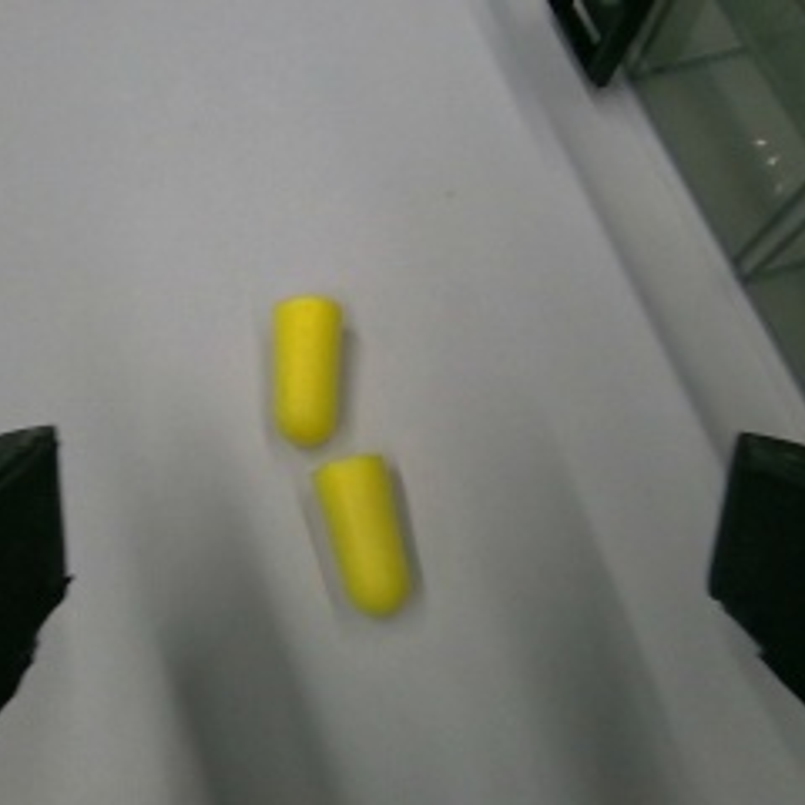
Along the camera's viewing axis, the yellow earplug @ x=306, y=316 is 12 centimetres out.
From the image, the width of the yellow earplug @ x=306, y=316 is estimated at 1 centimetre.
